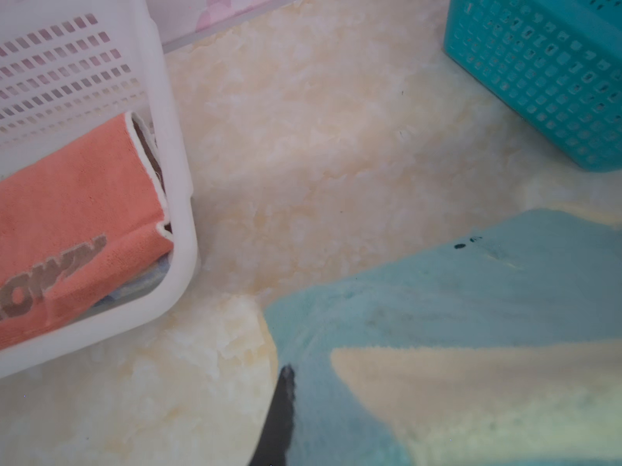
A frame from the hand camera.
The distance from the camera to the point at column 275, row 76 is 11.8 inches.
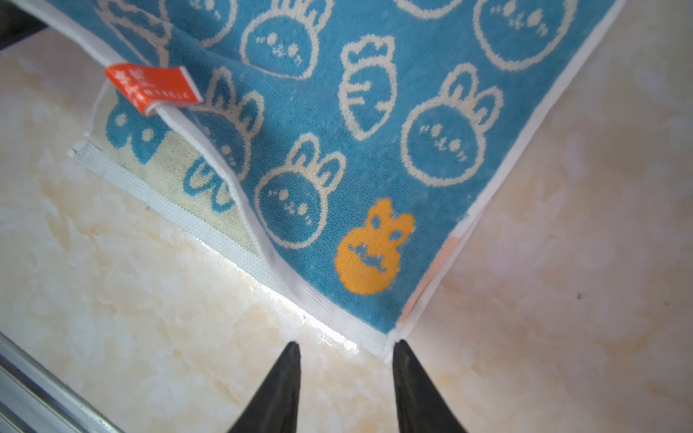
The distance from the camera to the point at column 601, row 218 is 5.8 inches.
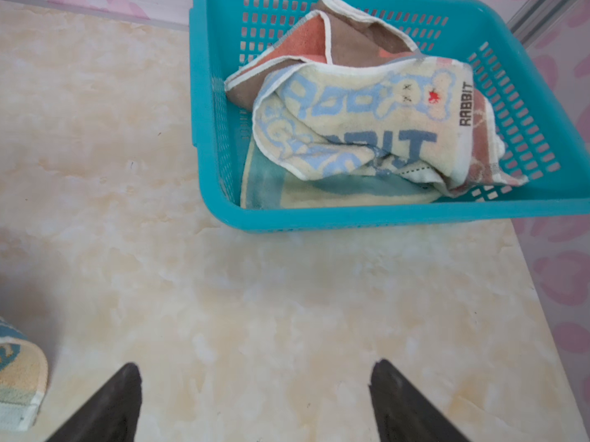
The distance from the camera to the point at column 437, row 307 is 12.4 inches.
